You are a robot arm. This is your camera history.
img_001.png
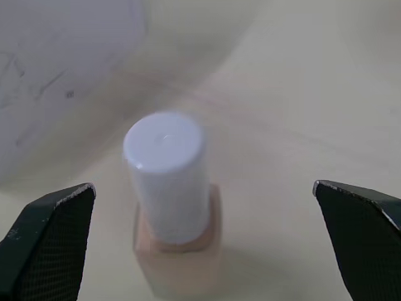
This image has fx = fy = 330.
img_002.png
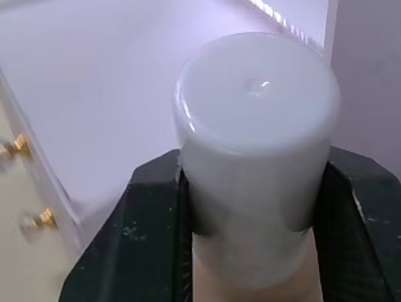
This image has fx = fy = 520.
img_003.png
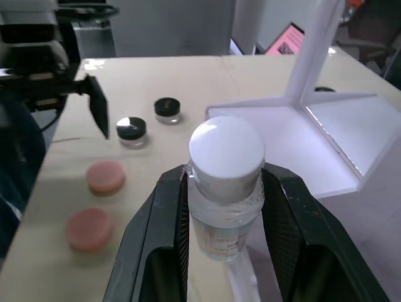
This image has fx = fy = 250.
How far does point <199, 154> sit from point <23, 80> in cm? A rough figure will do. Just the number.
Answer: 23
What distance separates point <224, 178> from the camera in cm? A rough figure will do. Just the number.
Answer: 7
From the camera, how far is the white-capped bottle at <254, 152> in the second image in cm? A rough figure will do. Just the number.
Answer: 7
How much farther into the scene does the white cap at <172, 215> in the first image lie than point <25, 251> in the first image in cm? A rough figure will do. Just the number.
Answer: 5
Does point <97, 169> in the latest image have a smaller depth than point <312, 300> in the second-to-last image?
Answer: no
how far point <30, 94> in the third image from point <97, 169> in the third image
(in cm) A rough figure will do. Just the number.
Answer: 16
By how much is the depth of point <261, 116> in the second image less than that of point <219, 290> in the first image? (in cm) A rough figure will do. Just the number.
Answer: 7
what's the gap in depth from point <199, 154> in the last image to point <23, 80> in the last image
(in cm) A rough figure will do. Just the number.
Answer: 15
